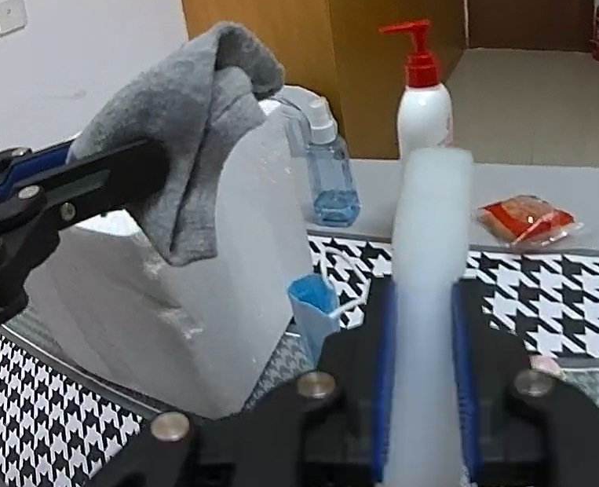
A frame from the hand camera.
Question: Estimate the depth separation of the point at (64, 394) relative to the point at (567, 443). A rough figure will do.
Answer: 0.30 metres

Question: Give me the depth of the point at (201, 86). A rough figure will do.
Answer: 0.14 metres

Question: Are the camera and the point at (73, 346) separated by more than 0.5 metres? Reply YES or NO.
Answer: NO

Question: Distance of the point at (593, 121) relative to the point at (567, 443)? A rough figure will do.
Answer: 2.61 metres

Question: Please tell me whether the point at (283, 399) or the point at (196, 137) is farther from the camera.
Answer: The point at (196, 137)

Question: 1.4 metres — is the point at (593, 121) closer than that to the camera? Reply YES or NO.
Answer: NO

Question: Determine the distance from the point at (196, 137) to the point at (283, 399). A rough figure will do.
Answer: 0.10 metres

